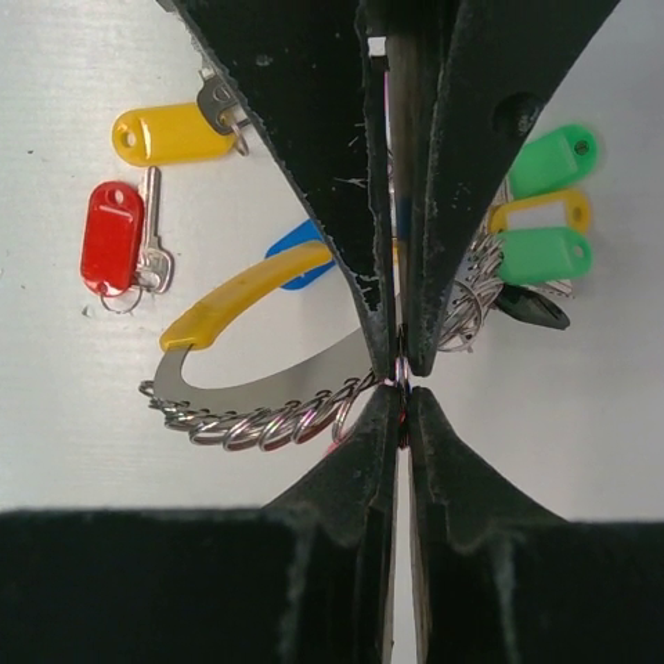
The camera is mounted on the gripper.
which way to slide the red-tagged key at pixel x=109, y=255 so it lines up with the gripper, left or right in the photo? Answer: right
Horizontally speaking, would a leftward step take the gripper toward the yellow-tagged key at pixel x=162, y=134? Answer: Yes
